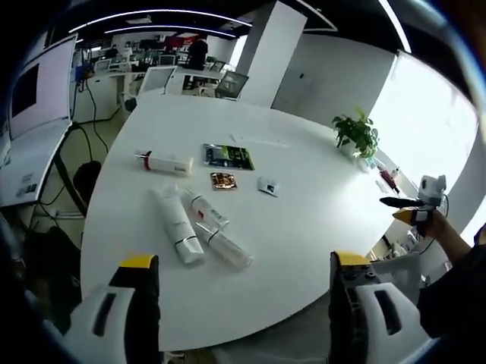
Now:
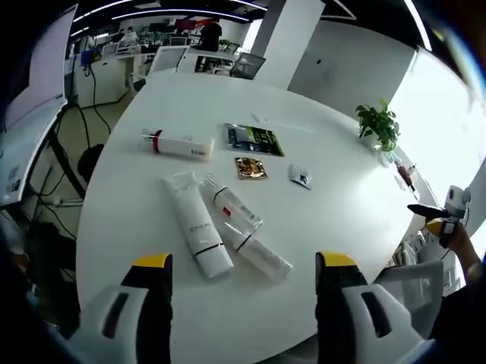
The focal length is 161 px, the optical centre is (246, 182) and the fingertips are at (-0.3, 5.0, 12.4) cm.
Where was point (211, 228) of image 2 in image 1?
[188, 226]
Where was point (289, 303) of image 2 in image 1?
[252, 288]
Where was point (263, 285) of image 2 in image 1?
[229, 271]
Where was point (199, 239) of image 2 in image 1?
[178, 233]
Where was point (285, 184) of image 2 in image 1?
[253, 193]
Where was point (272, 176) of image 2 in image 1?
[242, 187]
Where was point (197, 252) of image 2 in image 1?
[176, 242]
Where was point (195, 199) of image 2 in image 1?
[177, 205]
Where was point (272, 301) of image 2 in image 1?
[237, 285]
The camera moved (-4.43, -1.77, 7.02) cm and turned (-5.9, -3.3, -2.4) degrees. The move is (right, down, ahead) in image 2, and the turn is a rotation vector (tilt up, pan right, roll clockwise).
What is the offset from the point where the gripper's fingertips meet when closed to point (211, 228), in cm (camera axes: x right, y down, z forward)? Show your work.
Same point in image 1: (188, 226)
Lens distortion: small
With the camera's turn undone = (188, 226) rotated by (5.9, 3.3, 2.4) degrees = (198, 206)
Parallax in y = 206 - 228 = -22 px
Pixels from centre = 206 - 182 = 24 px
Depth = (focal length * move down - pixels from centre * move ahead) / parallax = (161 * (-1.77) - 24 * 7.02) / (-22) = (-284.97 - 168.48) / (-22) = -453.45 / (-22) = 20.6 cm
Right of the camera ≈ -4.6 cm
Down from the camera ≈ 6.2 cm
From the fingertips = (right, down, depth) - fingertips = (-4.6, 6.2, 20.6) - (-0.3, 5.0, 12.4) = (-4.3, 1.2, 8.2) cm
Would closing now pinch that exact spot? no
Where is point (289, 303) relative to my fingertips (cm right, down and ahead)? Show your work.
Same point in image 1: (252, 288)
Lens distortion: too large to triangulate
Depth by eye ≈ 18.4 cm
Right of the camera ≈ 6.6 cm
Down from the camera ≈ 18.4 cm
From the fingertips = (right, down, depth) - fingertips = (6.6, 18.4, 18.4) - (-0.3, 5.0, 12.4) = (6.9, 13.4, 6.0) cm
Would closing now pinch that exact spot? no
